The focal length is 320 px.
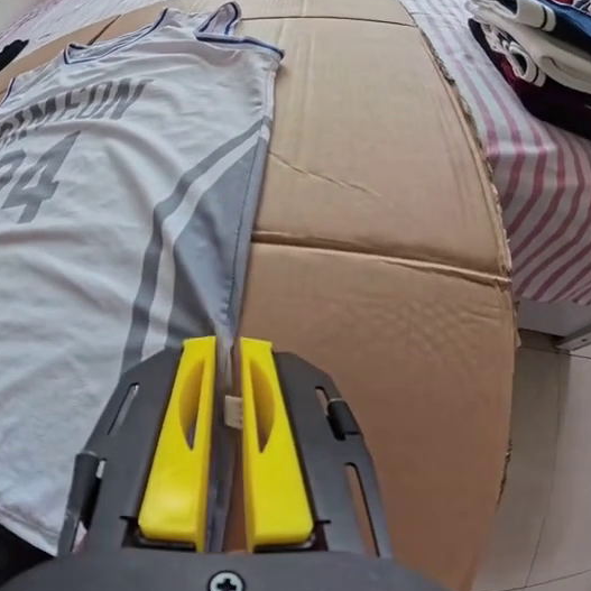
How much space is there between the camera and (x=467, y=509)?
0.160 m

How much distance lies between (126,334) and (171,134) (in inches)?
8.16

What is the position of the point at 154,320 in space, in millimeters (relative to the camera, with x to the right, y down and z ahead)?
(-98, 15, 204)

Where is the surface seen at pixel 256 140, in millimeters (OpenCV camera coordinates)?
(-30, -141, 271)

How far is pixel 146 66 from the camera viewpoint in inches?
13.77

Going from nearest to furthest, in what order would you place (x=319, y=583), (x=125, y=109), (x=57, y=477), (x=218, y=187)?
(x=319, y=583) → (x=57, y=477) → (x=218, y=187) → (x=125, y=109)

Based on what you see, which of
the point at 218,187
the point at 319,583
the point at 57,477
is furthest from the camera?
the point at 218,187

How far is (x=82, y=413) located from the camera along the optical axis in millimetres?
178

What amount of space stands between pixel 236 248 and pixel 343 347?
0.102 metres

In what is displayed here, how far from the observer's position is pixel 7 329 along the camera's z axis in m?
0.204

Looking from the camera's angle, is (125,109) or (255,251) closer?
(255,251)

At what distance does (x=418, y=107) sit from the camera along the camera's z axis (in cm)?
29.7

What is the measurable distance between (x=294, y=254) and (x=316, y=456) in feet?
0.554

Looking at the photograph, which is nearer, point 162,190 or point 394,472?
point 394,472

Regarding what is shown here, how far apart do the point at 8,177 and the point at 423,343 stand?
0.490m

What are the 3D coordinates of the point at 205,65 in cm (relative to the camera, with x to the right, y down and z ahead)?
(-9.5, -29.2, 33.4)

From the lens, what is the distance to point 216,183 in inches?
9.83

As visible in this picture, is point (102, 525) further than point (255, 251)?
No

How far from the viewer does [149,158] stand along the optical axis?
26.7cm

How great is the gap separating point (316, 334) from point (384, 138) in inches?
7.68

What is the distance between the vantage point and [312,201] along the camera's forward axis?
0.244 m

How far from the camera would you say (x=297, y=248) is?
227 millimetres

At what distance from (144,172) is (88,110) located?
0.652 feet
